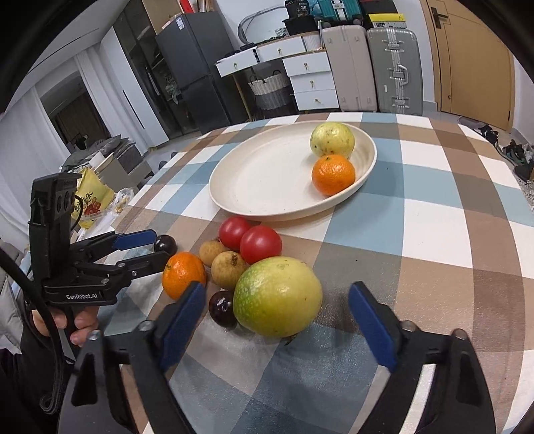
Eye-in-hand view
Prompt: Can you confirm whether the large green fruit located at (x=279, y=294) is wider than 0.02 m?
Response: yes

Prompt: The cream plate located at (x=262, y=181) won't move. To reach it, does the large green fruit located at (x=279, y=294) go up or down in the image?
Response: up

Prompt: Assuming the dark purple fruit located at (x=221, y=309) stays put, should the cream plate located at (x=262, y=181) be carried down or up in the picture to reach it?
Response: down

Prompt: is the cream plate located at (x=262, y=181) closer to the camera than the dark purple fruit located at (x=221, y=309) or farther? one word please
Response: farther

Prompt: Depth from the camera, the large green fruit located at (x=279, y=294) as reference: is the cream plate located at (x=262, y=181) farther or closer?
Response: farther

